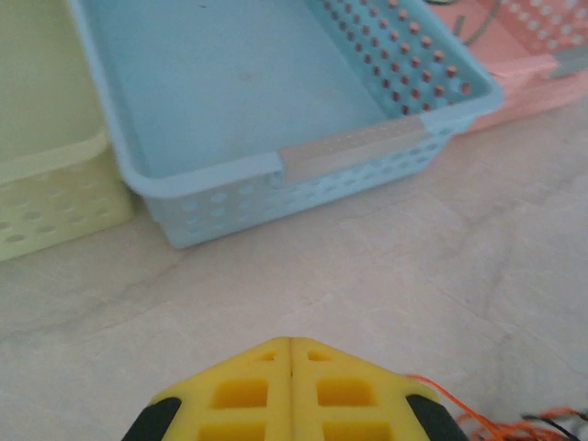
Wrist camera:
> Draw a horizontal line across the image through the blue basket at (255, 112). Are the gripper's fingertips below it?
Yes.
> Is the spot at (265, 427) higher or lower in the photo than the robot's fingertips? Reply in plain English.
The spot at (265, 427) is lower in the photo.
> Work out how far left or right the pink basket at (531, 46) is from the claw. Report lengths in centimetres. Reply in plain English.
The sideways correction needed to align the end effector with the pink basket at (531, 46) is 25 cm right.
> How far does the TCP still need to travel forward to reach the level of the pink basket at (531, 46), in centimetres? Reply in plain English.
The approach depth from the fingertips to the pink basket at (531, 46) is about 34 cm.
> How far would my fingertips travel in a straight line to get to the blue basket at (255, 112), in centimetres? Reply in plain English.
Distance from the claw tips to the blue basket at (255, 112) is estimated at 22 cm.
